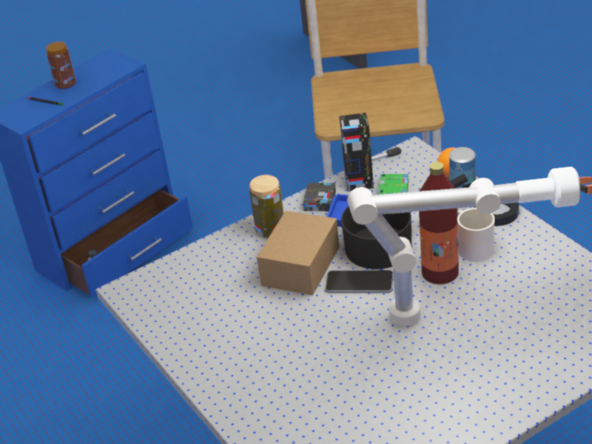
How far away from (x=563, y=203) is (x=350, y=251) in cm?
55.8

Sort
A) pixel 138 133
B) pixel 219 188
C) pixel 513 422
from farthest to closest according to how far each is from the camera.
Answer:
pixel 219 188 > pixel 138 133 > pixel 513 422

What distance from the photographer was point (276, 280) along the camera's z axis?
8.982 feet

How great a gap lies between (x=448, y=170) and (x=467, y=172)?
9.9 cm

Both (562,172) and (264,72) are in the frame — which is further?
(264,72)

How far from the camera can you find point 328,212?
2937 mm

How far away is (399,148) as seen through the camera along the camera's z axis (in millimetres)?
3135

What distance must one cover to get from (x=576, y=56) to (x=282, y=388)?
118.01 inches

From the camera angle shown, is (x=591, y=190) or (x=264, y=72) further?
(x=264, y=72)

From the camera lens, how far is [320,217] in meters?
2.811

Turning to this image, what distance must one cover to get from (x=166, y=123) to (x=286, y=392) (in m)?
2.609

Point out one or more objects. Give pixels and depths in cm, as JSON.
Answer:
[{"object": "box", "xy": [298, 252], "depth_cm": 271.1}, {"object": "mug", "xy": [475, 235], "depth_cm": 271.1}]

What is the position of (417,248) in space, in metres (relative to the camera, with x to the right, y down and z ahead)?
(0.298, 0.064, 2.823)

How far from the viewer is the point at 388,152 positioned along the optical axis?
3.127 m

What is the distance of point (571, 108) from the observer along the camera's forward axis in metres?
4.684

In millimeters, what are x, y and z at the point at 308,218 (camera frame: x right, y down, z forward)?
(32, -8, 2811)

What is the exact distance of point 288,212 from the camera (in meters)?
2.838

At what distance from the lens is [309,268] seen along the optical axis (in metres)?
2.673
